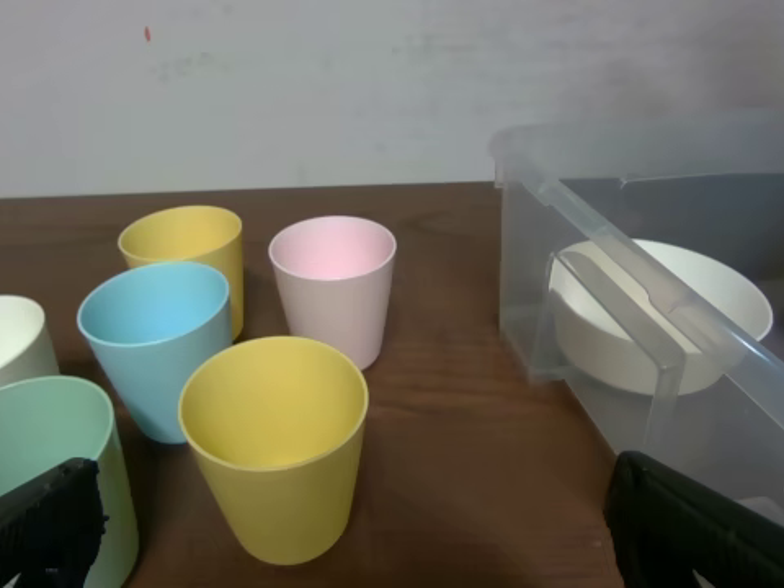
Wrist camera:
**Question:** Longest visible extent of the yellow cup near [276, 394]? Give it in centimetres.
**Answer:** 9.7 centimetres.

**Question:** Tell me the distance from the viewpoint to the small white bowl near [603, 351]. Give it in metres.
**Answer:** 0.263 metres.

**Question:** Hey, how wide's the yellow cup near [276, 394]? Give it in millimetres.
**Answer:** 68 millimetres.

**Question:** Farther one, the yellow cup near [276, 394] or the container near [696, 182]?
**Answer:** The container.

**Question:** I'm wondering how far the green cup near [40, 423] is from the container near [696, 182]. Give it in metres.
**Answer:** 0.406 metres.

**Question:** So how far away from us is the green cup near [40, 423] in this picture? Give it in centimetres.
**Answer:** 23.3 centimetres.

